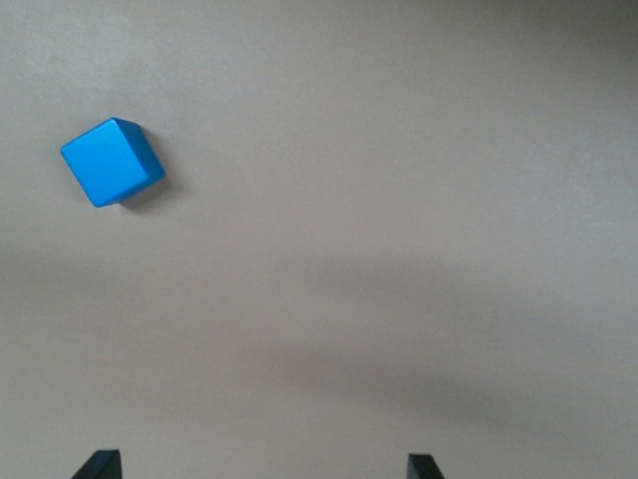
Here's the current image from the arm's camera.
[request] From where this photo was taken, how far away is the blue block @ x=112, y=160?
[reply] 14.1 inches
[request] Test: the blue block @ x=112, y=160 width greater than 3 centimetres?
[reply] yes
